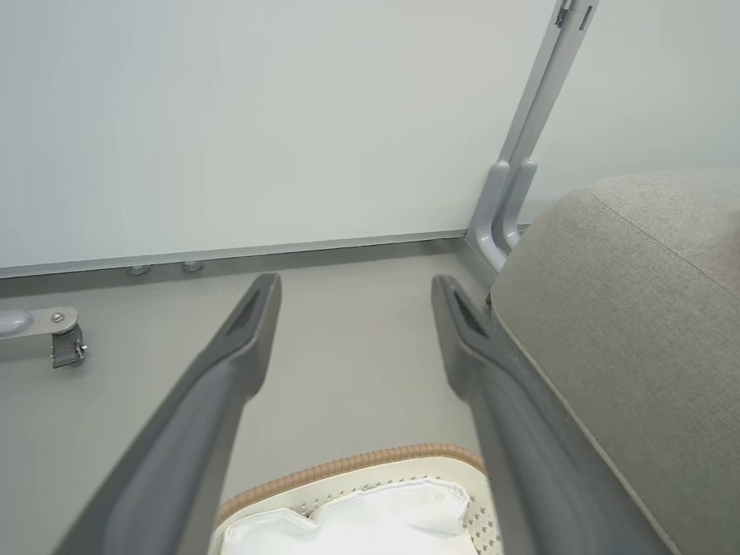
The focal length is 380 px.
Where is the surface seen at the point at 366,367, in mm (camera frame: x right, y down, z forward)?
(-5, 140, 597)

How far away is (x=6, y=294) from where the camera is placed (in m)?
0.57

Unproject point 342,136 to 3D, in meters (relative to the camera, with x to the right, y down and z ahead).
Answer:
(-0.041, -0.215, 0.566)

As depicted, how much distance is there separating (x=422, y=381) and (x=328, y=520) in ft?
0.90

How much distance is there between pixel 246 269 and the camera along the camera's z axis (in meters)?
0.71

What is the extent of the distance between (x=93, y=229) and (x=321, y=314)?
1.234 feet

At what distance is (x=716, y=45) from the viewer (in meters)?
0.69

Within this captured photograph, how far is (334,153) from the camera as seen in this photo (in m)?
0.58

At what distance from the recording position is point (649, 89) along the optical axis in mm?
713

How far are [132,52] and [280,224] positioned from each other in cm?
31.2

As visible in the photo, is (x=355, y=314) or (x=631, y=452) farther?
(x=355, y=314)

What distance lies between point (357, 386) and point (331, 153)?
14.15 inches

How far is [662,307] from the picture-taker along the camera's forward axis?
14.44 inches

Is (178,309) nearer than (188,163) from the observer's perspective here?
No

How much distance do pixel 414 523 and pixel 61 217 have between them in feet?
1.97

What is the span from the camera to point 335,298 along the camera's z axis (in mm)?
695

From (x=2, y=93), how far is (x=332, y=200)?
447 millimetres

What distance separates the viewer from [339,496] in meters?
0.37

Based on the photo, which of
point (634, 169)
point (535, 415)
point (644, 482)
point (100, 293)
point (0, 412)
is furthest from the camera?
point (634, 169)

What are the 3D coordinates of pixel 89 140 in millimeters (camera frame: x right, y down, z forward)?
(-357, -175, 446)

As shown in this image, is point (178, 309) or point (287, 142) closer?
point (287, 142)

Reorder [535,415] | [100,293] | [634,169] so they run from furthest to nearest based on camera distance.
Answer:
1. [634,169]
2. [100,293]
3. [535,415]

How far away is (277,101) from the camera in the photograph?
49.7 centimetres
